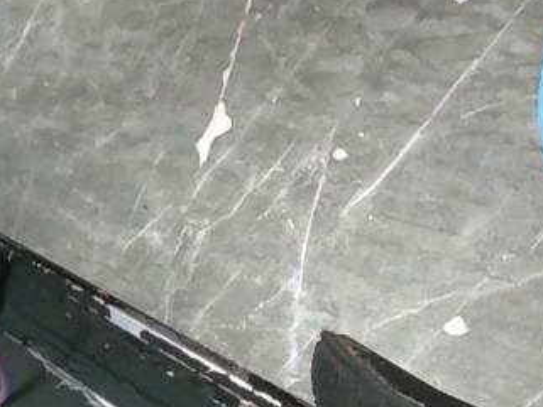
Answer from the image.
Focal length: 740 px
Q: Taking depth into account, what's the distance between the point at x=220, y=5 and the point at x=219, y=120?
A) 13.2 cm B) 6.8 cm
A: B
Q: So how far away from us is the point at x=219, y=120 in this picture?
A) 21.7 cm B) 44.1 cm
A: B
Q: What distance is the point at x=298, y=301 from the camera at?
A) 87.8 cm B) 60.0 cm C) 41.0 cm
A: C
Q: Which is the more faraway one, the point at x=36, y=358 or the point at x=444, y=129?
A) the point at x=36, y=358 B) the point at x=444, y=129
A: A
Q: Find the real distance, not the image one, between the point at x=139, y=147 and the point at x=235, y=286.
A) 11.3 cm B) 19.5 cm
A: A
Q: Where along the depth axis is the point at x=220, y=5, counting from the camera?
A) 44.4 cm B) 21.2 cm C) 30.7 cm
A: A
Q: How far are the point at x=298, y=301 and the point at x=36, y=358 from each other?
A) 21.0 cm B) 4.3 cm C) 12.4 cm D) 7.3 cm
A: A
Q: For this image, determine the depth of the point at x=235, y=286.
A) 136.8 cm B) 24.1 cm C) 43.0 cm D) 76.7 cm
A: C
